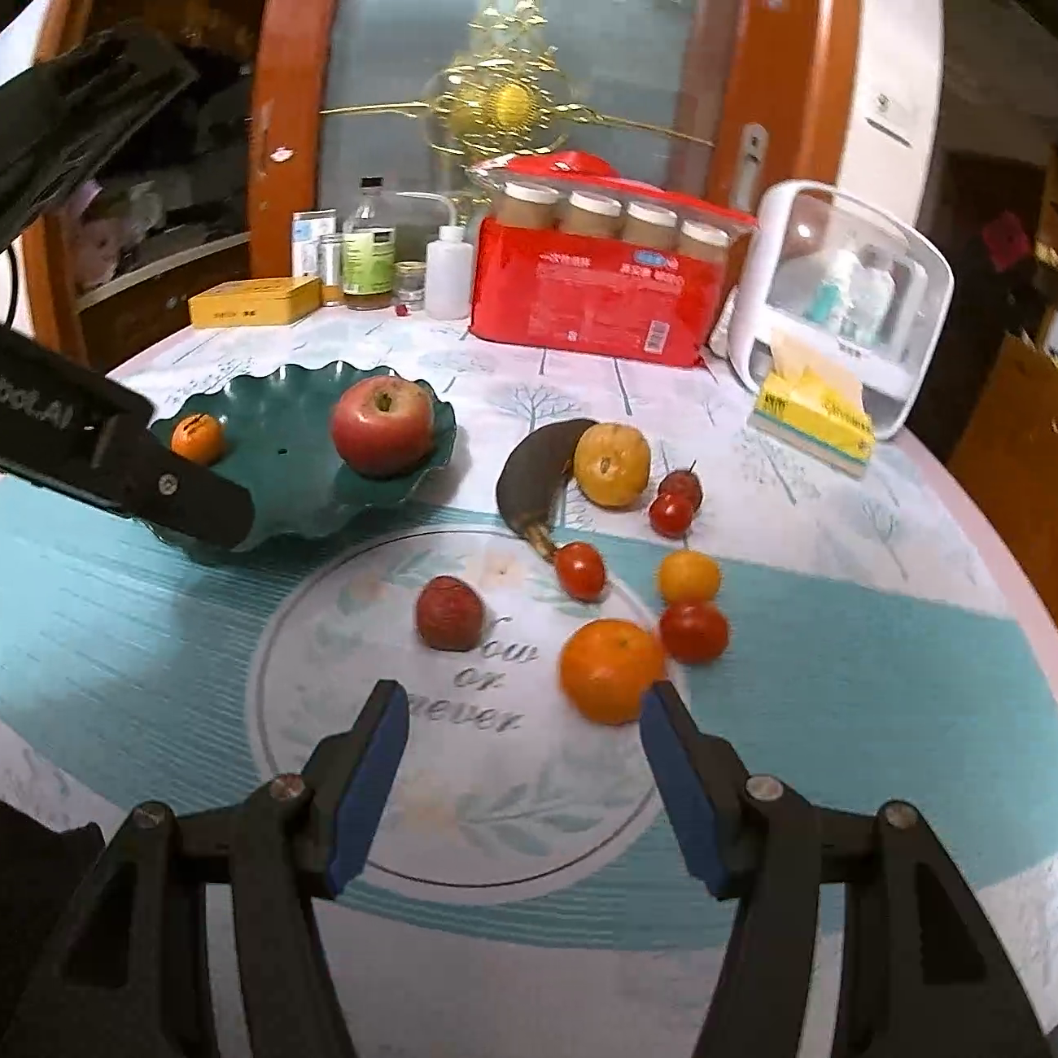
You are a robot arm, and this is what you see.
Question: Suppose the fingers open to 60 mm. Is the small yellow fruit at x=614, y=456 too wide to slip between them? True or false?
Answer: false

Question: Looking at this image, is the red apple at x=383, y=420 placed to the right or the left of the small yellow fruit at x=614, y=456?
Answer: left

